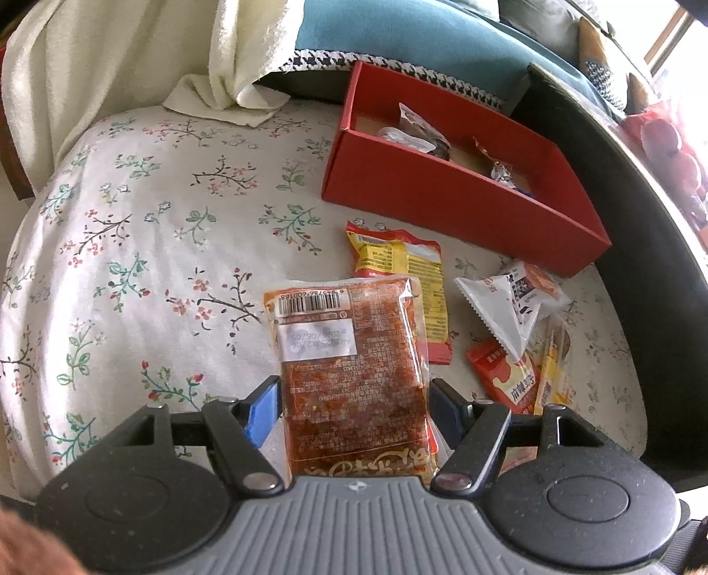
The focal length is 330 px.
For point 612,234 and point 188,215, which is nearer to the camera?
point 188,215

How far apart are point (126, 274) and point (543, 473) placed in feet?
0.771

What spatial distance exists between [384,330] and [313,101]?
33.2cm

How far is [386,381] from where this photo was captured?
14.3cm

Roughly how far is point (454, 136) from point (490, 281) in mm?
237

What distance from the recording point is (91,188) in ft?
0.639

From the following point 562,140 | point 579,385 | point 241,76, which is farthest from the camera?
point 562,140

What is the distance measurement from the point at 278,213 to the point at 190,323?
0.351 feet

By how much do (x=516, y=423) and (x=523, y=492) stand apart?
1.59 inches

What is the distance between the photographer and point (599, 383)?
0.900 feet

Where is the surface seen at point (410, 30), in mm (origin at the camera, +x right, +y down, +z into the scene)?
(63, -320, 279)

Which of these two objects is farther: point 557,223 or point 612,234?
point 612,234

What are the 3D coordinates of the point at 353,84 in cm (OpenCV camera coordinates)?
(-0.2, -20.0, 24.9)

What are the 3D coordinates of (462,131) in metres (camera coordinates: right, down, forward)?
(0.133, -0.220, 0.356)

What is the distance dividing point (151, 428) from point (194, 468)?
0.030m

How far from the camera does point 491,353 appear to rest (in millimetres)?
232

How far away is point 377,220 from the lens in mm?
266

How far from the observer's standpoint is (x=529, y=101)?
38.2cm

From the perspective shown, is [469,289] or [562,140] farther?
[562,140]

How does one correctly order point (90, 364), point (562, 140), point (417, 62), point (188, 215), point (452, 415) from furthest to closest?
point (562, 140)
point (417, 62)
point (188, 215)
point (90, 364)
point (452, 415)

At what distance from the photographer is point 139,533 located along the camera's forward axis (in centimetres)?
3.8

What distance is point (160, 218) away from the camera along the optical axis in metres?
0.206

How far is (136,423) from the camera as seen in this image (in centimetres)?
7.4
